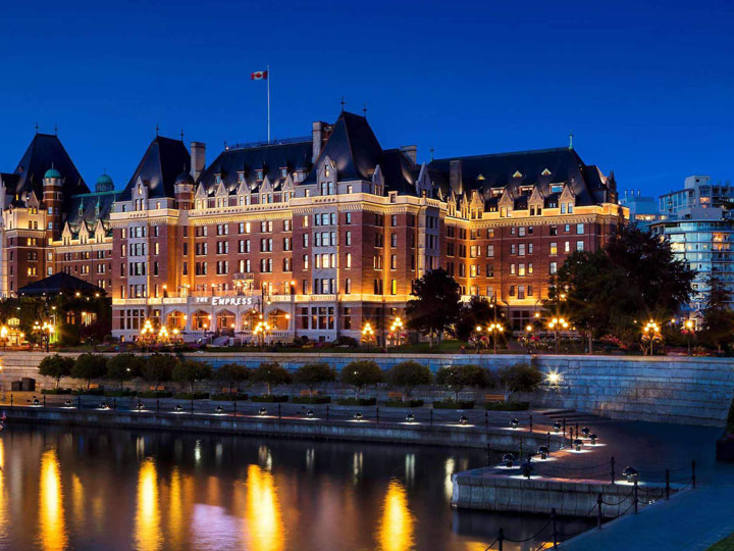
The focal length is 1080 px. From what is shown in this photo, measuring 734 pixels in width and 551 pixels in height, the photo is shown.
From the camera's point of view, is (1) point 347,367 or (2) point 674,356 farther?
(1) point 347,367

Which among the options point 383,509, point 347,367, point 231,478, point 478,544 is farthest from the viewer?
point 347,367

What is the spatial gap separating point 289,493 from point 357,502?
153 inches

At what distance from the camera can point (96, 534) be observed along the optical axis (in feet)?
131

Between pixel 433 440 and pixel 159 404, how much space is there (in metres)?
26.7

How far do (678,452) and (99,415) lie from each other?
4260 centimetres

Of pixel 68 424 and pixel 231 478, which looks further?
pixel 68 424

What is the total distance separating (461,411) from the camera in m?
66.4

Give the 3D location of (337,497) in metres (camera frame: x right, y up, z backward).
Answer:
(-1.26, -9.59, -46.86)

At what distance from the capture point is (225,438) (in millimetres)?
66612

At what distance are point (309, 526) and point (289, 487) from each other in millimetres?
8739

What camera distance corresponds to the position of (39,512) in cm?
4461

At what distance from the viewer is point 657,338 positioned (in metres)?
73.0

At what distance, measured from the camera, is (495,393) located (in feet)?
239

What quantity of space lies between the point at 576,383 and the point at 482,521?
31.8 metres

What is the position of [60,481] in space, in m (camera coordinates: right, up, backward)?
(-15.11, -10.13, -53.07)

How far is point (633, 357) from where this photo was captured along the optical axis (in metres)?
65.2

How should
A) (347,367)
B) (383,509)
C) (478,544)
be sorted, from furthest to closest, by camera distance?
(347,367)
(383,509)
(478,544)

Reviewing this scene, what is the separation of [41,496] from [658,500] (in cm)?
2773

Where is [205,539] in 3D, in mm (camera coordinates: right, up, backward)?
(-5770, -9411, -38553)

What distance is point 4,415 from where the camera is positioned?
7922 centimetres

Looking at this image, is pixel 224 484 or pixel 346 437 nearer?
pixel 224 484

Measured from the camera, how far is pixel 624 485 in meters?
36.5
